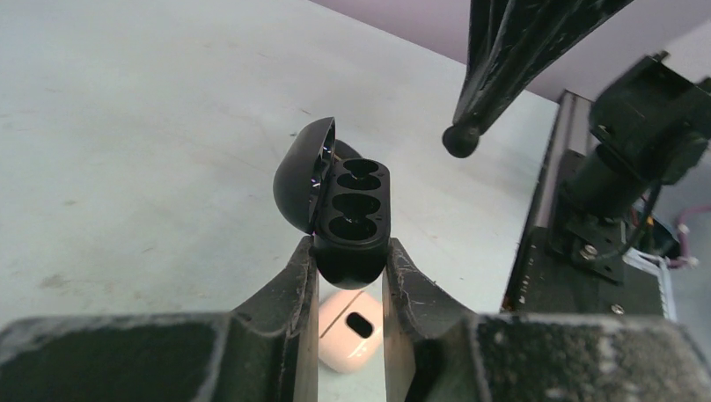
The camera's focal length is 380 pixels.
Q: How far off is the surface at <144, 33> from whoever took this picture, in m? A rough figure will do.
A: Close to 0.50 m.
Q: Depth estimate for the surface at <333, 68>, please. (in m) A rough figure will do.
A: Roughly 0.53 m from the viewpoint.
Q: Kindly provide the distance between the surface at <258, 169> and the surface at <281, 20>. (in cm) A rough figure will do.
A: 38 cm or so.
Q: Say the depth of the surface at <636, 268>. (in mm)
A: Roughly 349 mm from the viewpoint.
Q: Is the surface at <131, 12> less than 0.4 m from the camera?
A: no
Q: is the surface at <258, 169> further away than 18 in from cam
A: no
